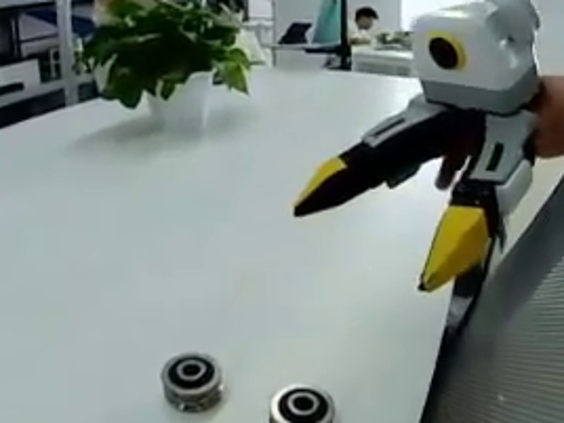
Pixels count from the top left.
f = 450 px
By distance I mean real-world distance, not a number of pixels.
Pixel (527, 169) from pixel (316, 373), distance?
8.0 in
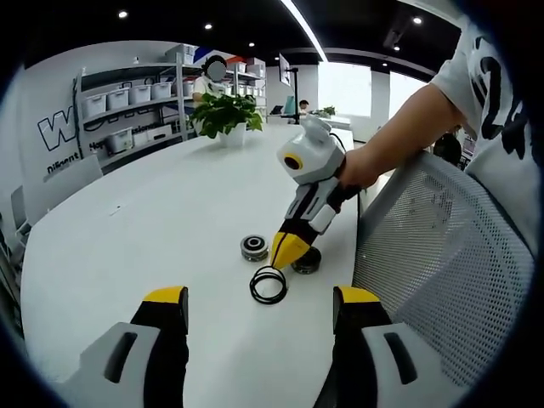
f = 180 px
Pixel (185, 96) from pixel (218, 320), distance?
113.2 in
